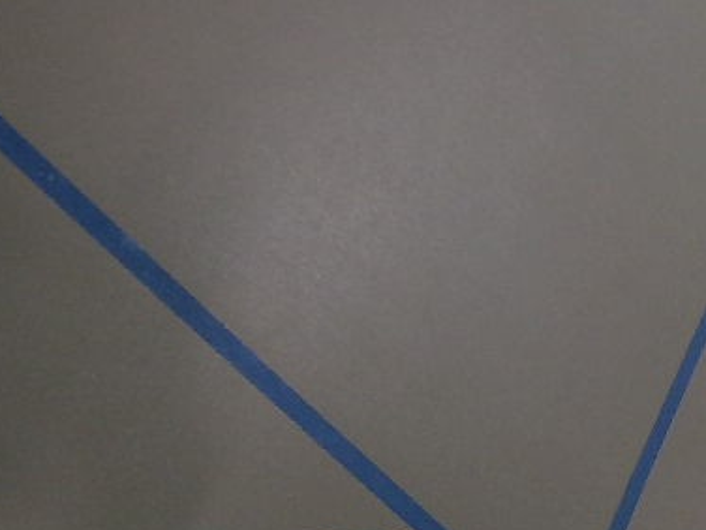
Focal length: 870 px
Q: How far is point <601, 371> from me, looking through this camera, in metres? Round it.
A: 0.44
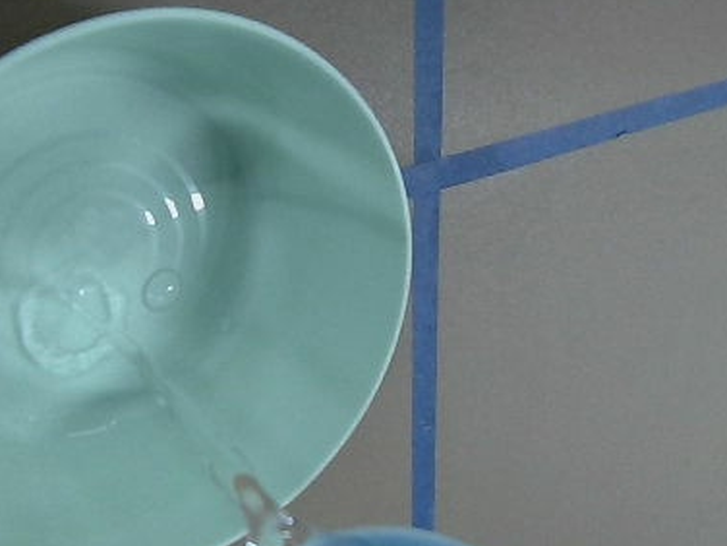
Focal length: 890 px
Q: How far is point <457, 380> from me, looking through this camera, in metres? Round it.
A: 0.30
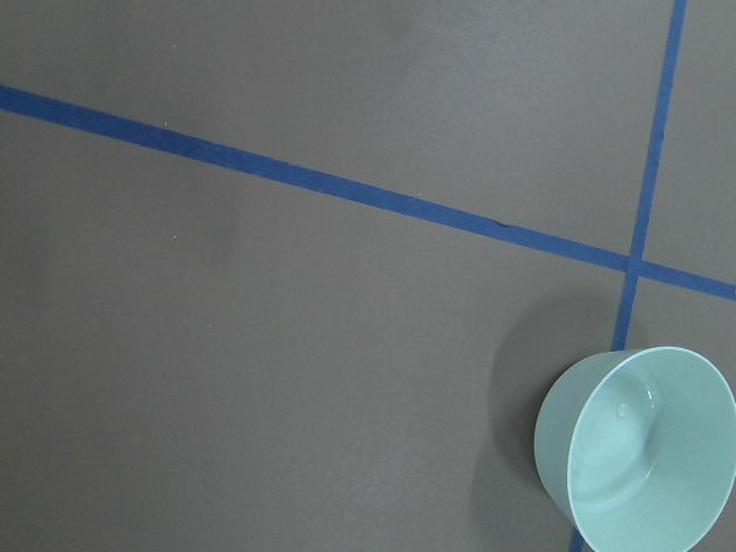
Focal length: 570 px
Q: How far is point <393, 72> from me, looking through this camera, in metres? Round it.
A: 0.29
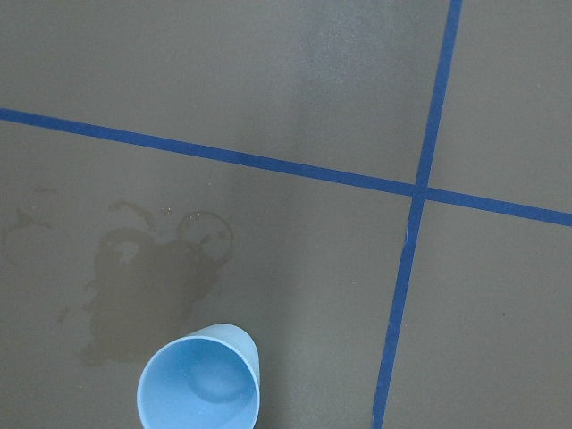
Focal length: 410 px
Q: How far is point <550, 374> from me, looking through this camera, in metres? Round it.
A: 0.33
